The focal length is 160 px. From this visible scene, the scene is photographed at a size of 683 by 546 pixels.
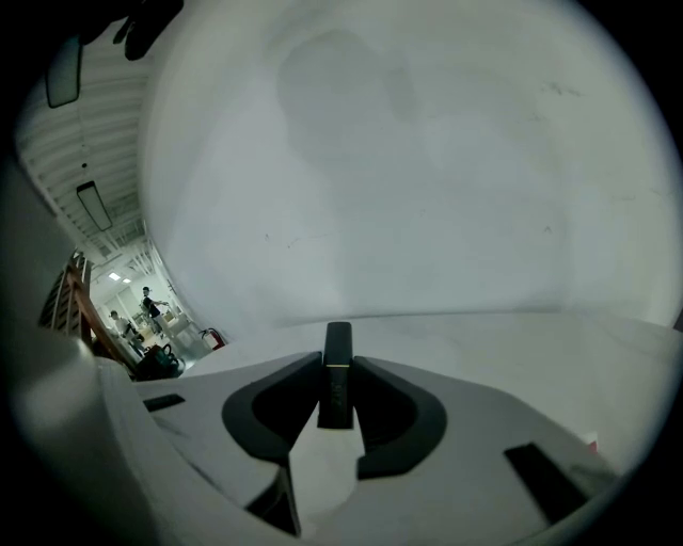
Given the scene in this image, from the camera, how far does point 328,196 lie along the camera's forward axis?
0.779 ft

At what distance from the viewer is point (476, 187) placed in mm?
145

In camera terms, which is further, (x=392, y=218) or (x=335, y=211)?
(x=335, y=211)

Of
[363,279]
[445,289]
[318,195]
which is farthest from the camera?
[363,279]

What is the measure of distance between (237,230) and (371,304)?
15.02 inches

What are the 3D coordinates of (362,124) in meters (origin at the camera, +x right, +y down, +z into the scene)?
(0.029, -0.194, 0.165)

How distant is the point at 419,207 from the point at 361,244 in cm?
10.2

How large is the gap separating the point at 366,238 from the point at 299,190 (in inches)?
5.57

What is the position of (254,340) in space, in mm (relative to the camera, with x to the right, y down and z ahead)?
(-215, 172, 357)

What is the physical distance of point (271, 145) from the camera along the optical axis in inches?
8.99

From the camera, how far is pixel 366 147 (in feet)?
0.591

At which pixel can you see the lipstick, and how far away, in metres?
(336, 376), 0.096 metres

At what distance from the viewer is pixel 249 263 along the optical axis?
1.360ft

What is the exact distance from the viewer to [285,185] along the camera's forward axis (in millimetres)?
258

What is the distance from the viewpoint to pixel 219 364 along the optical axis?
314 mm

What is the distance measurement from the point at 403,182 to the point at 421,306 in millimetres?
193

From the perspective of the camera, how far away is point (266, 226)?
12.73 inches

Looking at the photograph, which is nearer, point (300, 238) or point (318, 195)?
point (318, 195)
